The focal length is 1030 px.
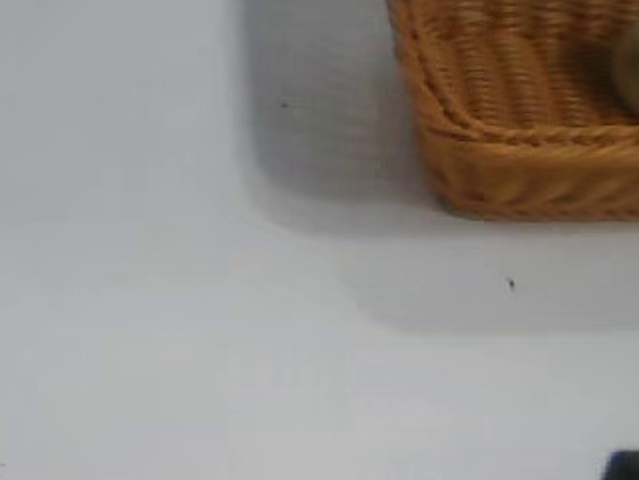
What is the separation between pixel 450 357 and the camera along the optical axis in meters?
0.399

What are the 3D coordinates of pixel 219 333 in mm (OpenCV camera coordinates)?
(-39, 36, 396)

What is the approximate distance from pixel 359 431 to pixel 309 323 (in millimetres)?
50

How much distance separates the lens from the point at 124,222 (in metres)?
0.425

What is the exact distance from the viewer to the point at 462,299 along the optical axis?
1.364ft

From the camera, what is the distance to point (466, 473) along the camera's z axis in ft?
1.207

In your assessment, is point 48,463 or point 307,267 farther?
point 307,267

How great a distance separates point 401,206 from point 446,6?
11.8 cm

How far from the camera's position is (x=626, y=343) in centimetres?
41.1

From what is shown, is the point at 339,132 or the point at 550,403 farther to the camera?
the point at 339,132

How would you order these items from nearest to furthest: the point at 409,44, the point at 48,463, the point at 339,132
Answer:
the point at 48,463 < the point at 409,44 < the point at 339,132

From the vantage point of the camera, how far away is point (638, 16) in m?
0.518

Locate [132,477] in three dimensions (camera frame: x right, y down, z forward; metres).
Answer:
(-0.066, 0.083, 0.355)

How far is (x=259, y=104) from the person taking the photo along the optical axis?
18.79 inches

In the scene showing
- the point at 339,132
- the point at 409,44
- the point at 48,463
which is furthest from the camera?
the point at 339,132

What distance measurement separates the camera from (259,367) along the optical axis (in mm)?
388

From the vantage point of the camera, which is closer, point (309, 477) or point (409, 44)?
point (309, 477)

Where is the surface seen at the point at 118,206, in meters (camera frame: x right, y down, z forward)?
(-0.085, -0.014, 0.430)

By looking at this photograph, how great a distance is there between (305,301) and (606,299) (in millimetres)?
121

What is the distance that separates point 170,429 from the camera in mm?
368

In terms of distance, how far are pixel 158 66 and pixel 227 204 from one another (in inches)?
3.56

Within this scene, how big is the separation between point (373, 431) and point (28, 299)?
0.143 m

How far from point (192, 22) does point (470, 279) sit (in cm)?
19.4
